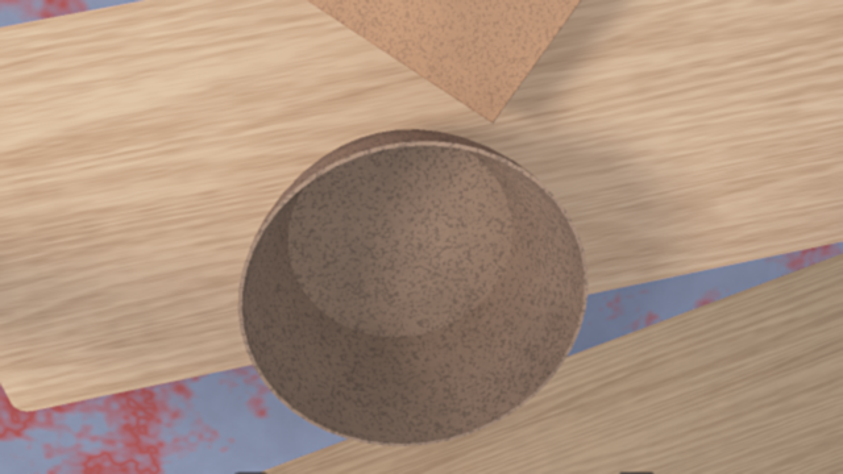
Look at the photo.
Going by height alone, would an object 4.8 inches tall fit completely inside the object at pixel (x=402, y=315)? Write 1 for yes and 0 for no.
0
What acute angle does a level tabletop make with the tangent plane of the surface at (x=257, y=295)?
About 78 degrees.
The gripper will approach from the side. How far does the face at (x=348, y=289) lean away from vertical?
About 90 degrees.
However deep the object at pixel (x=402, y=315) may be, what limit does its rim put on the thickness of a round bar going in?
About 6.8 inches.
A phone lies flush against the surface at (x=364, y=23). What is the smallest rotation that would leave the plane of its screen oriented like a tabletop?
About 0 degrees.
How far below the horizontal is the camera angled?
About 63 degrees.
